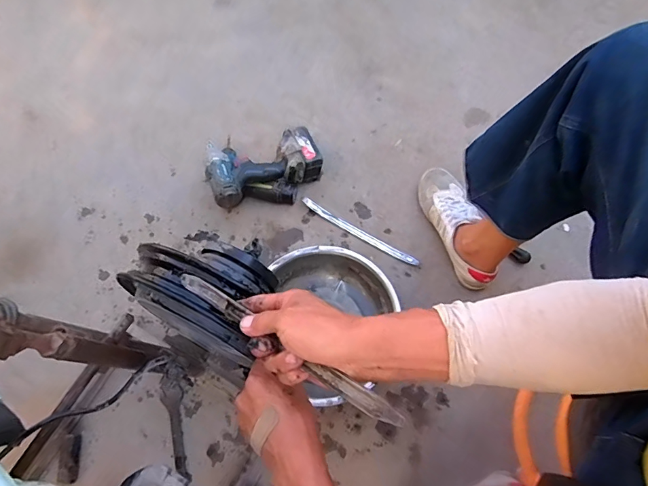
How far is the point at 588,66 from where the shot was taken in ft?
1.409

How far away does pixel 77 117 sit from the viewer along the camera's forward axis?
0.999 metres

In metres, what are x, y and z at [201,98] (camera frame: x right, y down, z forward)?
(-0.299, -0.353, 1.006)

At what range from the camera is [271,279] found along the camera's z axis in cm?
58.7

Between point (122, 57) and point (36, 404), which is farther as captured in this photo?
point (122, 57)

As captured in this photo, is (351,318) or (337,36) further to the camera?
(337,36)

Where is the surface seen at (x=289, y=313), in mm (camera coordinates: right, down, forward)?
(-32, 65, 376)

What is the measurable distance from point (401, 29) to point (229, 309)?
93.8 centimetres

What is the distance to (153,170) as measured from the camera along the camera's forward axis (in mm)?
942

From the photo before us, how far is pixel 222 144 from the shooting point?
948 millimetres

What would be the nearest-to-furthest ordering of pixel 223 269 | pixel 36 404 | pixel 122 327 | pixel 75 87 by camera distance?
pixel 122 327, pixel 223 269, pixel 36 404, pixel 75 87

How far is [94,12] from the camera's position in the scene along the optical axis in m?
1.103

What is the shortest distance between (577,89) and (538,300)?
0.252 metres

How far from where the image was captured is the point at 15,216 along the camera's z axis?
901 millimetres

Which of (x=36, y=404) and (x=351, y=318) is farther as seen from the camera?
(x=36, y=404)

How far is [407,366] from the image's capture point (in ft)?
1.169

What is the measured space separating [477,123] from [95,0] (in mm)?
1063

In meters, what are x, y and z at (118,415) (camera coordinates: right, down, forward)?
(-0.374, 0.314, 0.752)

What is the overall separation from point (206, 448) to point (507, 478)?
50.6 cm

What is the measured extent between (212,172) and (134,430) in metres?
0.501

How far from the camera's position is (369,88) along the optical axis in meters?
1.004

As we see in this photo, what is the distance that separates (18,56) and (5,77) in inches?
2.58

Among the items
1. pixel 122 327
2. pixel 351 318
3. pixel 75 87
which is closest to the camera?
pixel 351 318
